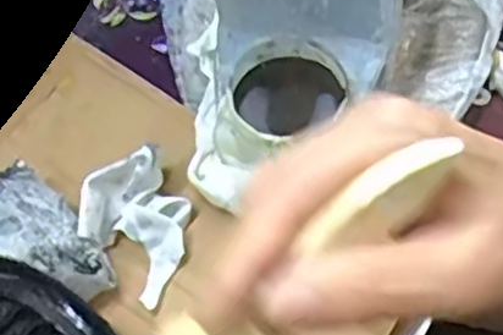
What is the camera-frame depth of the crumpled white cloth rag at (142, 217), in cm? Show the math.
Edge pixels: (88, 174), (176, 271)
True size parallel to the image plane ≈ 6.9 cm
Size in pixels = sqrt((176 - 88)^2 + (271 - 174)^2) = 131 px
Focal length ≈ 730 px
Distance = focal length * true size / size in pixels = 730 * 6.9 / 131 = 38.5 cm
